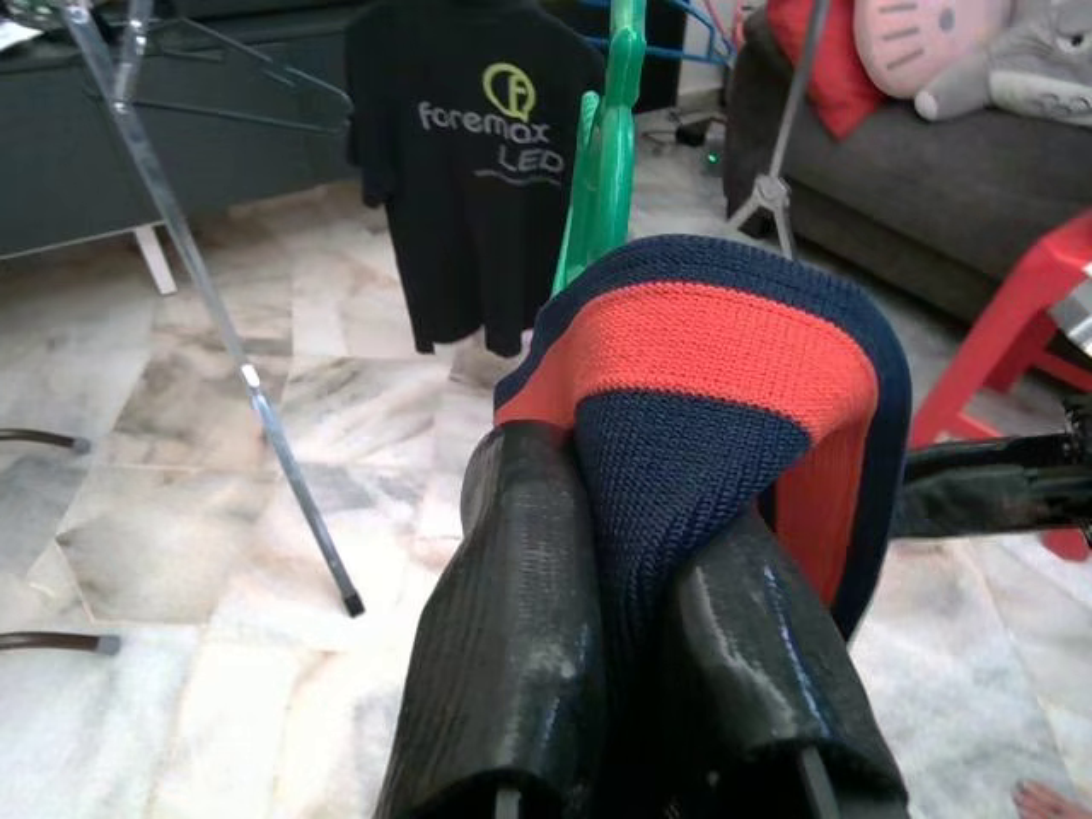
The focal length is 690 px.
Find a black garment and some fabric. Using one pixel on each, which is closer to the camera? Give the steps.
Black garment: at (464, 86), depth: about 90.6 cm
Fabric: at (714, 371), depth: about 6.8 cm
Compare the depths: 6.8 < 90.6
Closer: fabric
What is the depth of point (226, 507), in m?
1.150
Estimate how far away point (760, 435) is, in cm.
6.6
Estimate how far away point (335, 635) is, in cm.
98.1
